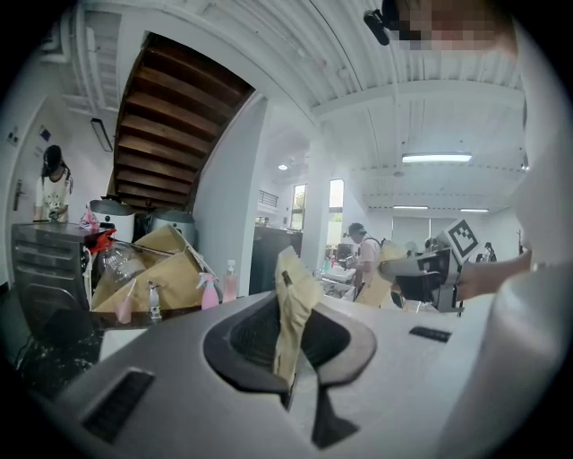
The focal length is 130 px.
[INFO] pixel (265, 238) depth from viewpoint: 1.304 m.
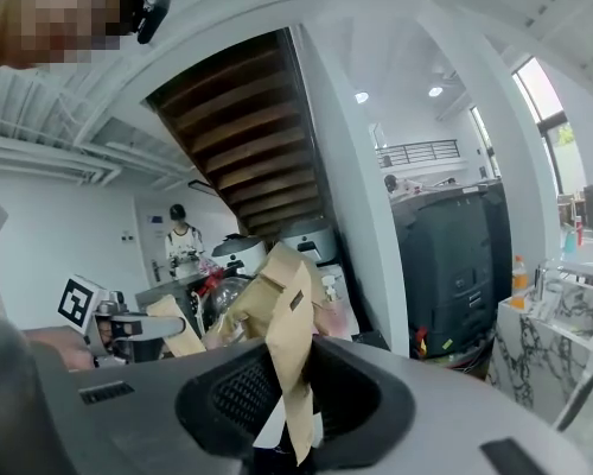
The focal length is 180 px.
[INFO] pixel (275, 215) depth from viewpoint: 2.677 m.
